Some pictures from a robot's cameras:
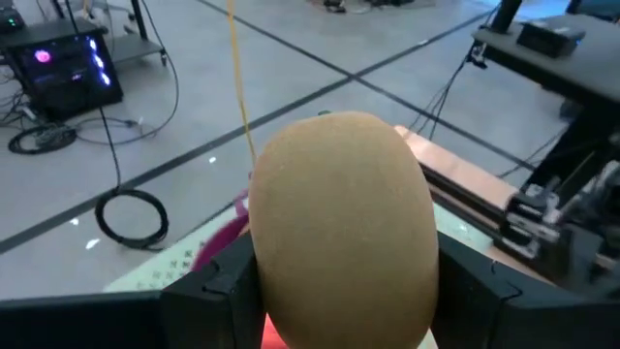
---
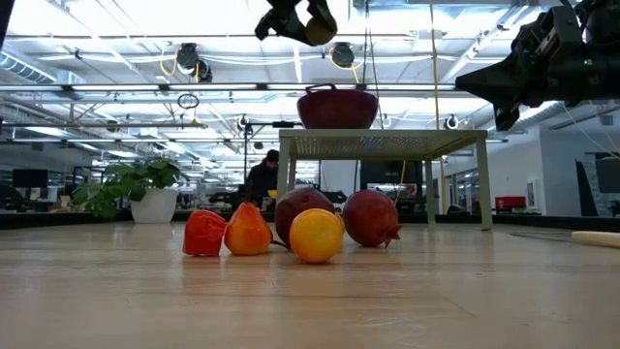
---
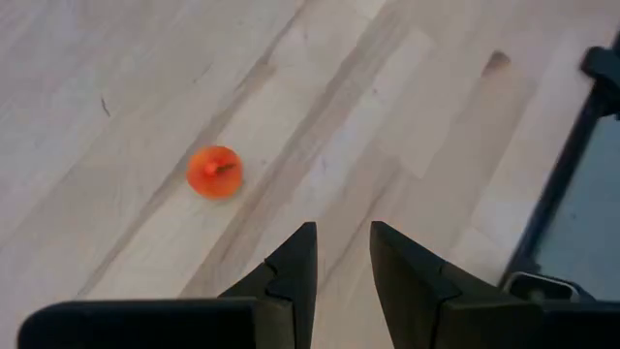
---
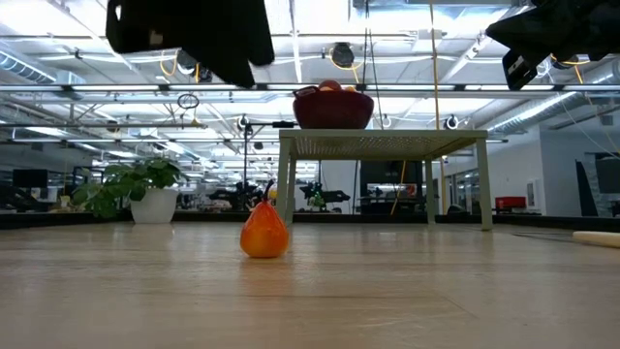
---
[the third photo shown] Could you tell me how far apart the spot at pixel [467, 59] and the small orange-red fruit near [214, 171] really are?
Roughly 0.21 m.

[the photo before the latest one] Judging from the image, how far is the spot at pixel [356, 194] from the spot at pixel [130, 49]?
Around 0.17 m, point to point.

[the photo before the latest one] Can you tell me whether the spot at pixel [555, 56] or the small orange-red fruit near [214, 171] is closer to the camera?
The small orange-red fruit near [214, 171].

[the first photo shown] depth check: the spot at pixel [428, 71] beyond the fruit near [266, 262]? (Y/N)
Y

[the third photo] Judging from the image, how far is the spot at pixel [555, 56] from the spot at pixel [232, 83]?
I'd say 0.27 m.

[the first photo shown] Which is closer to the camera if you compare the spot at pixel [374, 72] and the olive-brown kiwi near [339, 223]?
That would be the olive-brown kiwi near [339, 223].

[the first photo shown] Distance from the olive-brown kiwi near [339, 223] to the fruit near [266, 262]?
Around 0.02 m, point to point.

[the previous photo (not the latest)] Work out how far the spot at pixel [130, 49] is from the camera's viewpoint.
Looks like 0.19 m.

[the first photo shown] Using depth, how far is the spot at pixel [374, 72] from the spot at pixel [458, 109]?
They're about 0.78 m apart.

